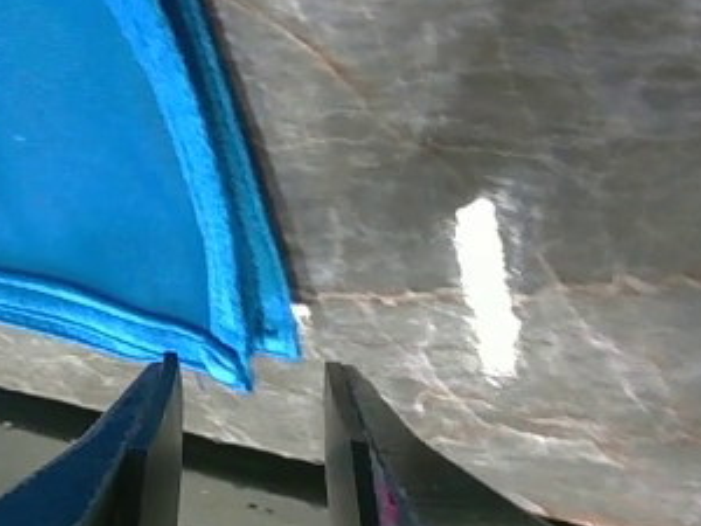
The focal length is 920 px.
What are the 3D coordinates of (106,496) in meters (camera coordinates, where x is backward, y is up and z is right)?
(-0.088, -0.023, -0.024)

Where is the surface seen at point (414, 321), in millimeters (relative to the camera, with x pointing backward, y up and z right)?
(-167, -10, 11)

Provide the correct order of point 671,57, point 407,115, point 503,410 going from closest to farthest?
point 671,57, point 407,115, point 503,410

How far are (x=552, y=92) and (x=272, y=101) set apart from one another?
1.66 inches

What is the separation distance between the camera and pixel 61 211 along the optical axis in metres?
0.177

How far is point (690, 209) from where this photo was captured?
12.7cm

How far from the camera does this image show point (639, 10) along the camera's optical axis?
0.108 m

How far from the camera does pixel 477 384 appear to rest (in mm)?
175

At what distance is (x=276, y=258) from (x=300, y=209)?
11 mm

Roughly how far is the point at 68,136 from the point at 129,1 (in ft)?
0.140

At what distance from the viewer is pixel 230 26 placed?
0.427 ft

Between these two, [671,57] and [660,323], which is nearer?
[671,57]

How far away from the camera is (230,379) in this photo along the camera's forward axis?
18.8 centimetres

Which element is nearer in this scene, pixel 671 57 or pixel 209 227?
pixel 671 57

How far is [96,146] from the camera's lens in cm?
15.8

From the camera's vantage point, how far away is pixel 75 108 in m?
0.153

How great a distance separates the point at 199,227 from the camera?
0.161 meters

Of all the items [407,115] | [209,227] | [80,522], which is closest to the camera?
[80,522]

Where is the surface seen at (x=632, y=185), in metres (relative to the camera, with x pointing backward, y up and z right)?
(-0.128, 0.011, 0.038)

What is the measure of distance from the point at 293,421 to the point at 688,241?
10.8 centimetres

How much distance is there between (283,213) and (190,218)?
18mm

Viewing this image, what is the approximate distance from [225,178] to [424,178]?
0.107 ft

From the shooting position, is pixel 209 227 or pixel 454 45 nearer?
pixel 454 45
